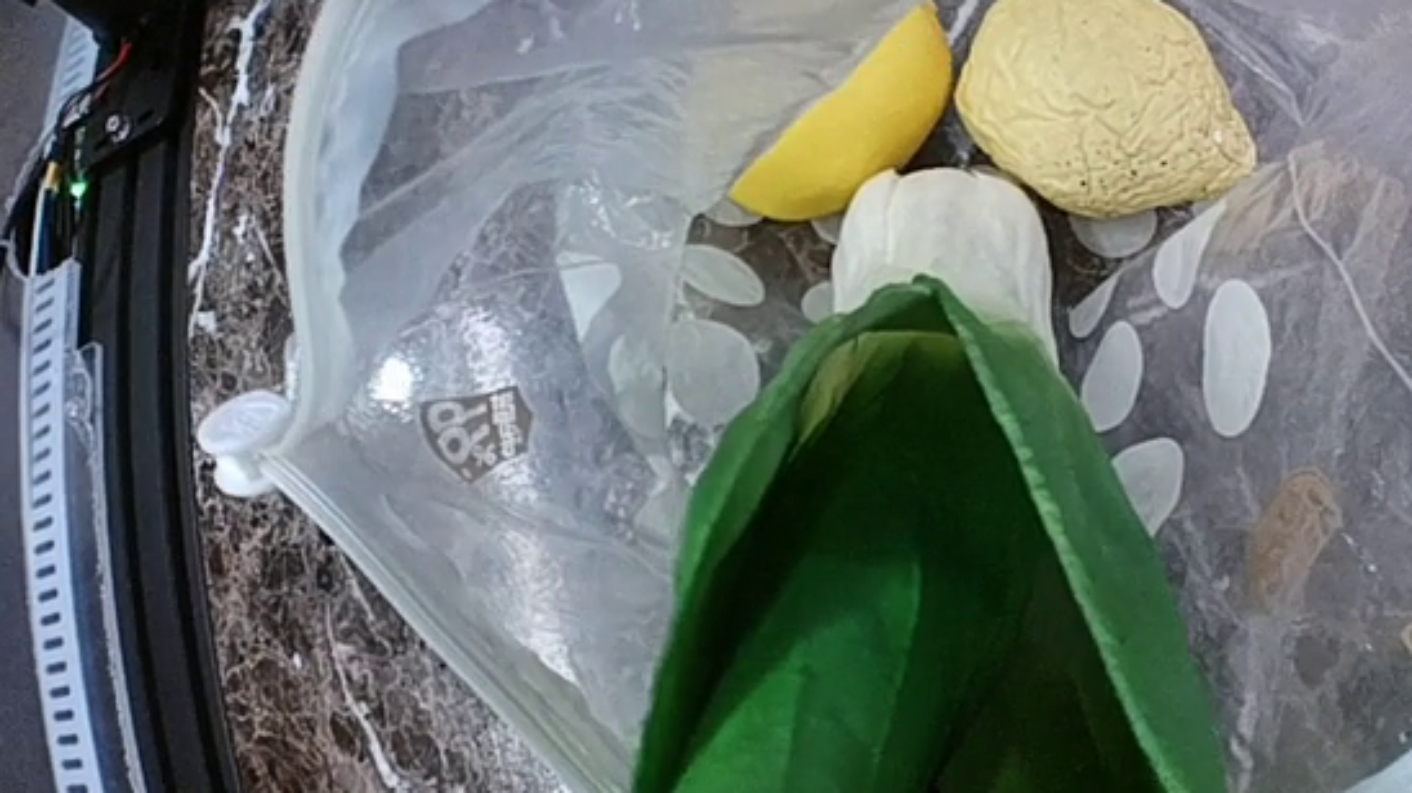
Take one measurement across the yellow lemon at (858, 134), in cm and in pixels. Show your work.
True span ~ 7.4 cm
Edge pixels: (771, 218), (950, 47)
Apparent span = sqrt((950 - 771)**2 + (218 - 47)**2) = 248 px
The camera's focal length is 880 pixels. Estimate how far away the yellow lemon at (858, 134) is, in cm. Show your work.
Depth = focal length * true span / apparent span = 880 * 7.4 / 248 = 26.3 cm
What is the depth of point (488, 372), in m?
0.273
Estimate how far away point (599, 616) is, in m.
0.252
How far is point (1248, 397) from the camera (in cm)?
24.6
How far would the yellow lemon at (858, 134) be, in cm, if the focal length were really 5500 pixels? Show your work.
Depth = focal length * true span / apparent span = 5500 * 7.4 / 248 = 164.1 cm
